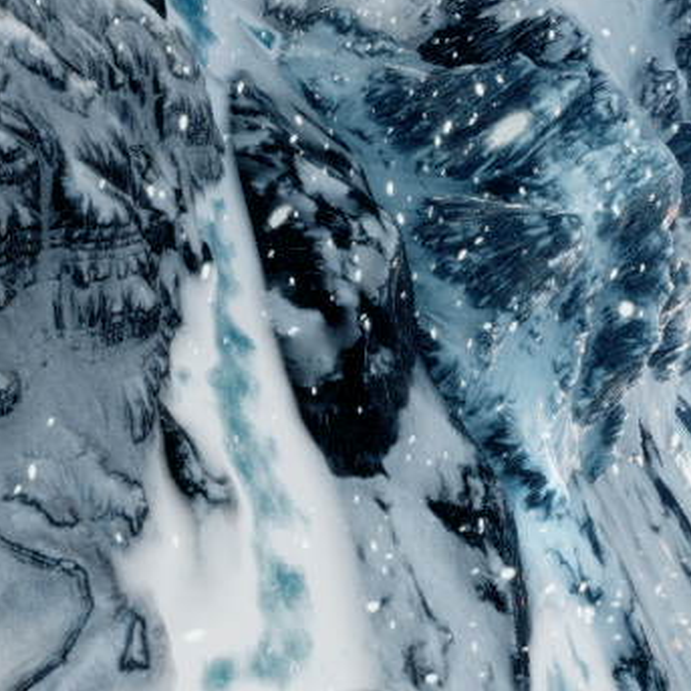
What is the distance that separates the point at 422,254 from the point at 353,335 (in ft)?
15.6

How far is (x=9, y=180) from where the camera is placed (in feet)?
15.2

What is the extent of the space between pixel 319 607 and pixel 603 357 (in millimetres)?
11741

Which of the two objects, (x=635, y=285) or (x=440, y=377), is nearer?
(x=440, y=377)

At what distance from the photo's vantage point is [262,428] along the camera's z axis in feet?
26.8

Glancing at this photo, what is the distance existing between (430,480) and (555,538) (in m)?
5.59

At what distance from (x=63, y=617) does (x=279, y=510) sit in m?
3.38

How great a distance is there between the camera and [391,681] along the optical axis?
758 cm

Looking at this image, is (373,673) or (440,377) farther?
(440,377)

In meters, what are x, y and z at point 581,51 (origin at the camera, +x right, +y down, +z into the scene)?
(5.24, -6.76, 16.08)

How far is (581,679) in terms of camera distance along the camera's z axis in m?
12.5

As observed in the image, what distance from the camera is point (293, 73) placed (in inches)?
562

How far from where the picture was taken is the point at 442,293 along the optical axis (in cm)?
1372

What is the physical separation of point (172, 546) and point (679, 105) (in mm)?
27481

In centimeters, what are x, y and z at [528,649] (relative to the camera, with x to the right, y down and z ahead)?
(285, 493, 1099)

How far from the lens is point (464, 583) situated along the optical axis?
955 cm

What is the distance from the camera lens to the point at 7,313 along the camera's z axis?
15.5 ft

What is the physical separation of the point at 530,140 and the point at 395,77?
3389 millimetres

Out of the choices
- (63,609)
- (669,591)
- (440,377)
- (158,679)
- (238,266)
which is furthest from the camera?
(669,591)

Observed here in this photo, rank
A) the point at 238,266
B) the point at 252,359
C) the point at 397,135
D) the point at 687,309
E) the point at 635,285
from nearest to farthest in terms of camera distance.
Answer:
the point at 252,359, the point at 238,266, the point at 397,135, the point at 635,285, the point at 687,309

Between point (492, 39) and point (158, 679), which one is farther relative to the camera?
point (492, 39)

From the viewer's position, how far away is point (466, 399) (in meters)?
12.9

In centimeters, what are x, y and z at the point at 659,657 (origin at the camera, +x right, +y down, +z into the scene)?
(666, 683, 1530)
